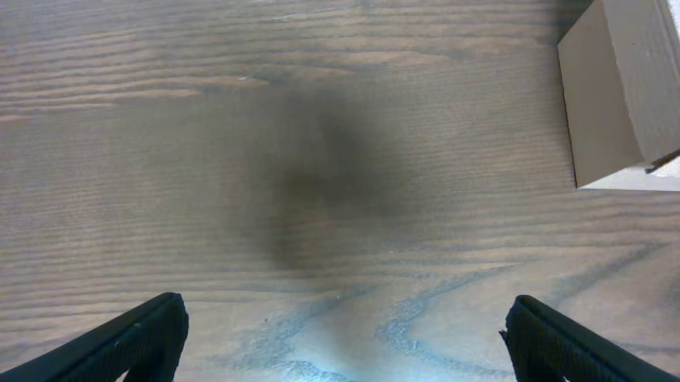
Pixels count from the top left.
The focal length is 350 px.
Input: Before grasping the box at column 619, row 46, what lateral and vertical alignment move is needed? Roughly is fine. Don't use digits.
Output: right eighteen centimetres and up six centimetres
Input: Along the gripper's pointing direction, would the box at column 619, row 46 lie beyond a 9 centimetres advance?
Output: yes
